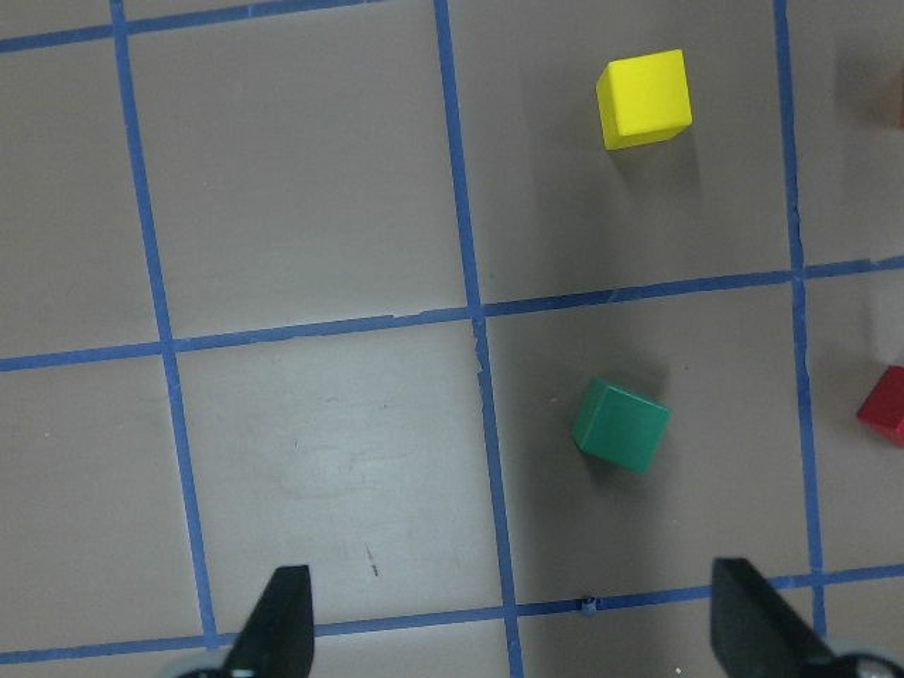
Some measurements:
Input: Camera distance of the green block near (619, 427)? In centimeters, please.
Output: 45.8
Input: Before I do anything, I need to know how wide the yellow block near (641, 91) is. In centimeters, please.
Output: 6.1
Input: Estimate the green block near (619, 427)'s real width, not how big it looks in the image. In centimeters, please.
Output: 5.9
